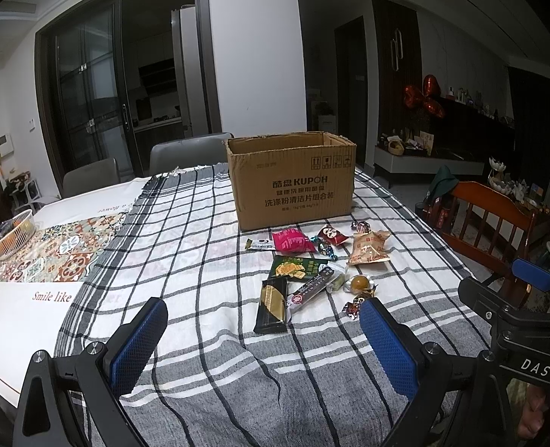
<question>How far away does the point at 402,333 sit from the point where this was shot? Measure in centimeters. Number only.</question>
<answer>7.3</answer>
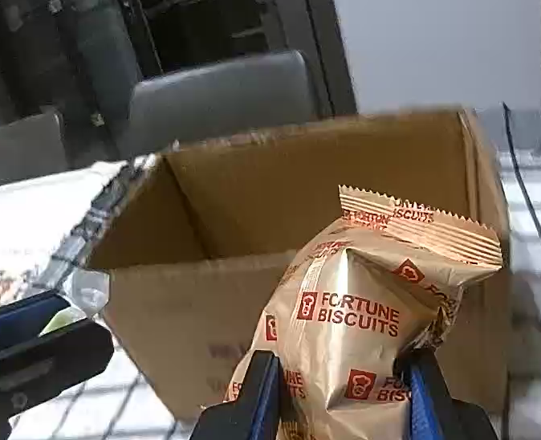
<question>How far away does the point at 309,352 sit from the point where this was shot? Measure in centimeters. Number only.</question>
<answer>10.9</answer>
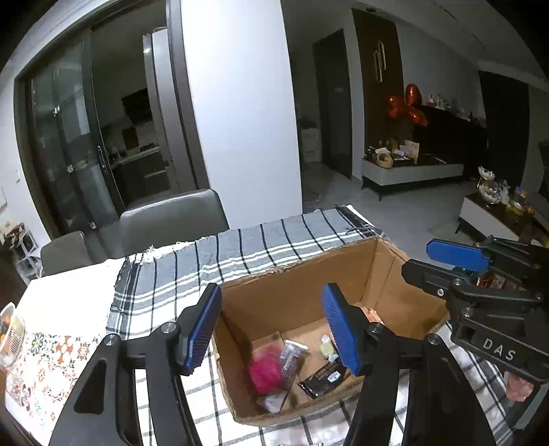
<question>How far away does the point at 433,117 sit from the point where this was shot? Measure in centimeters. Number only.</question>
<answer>186.9</answer>
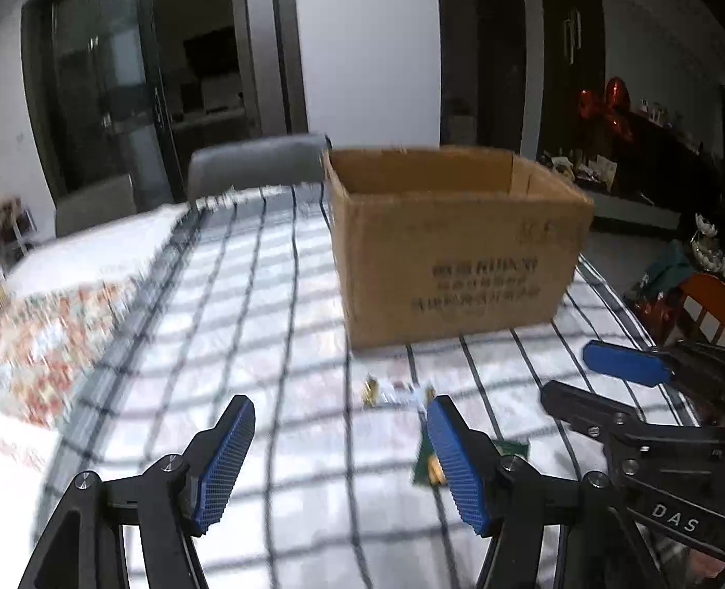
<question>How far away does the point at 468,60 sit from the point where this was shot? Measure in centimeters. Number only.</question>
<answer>269.3</answer>
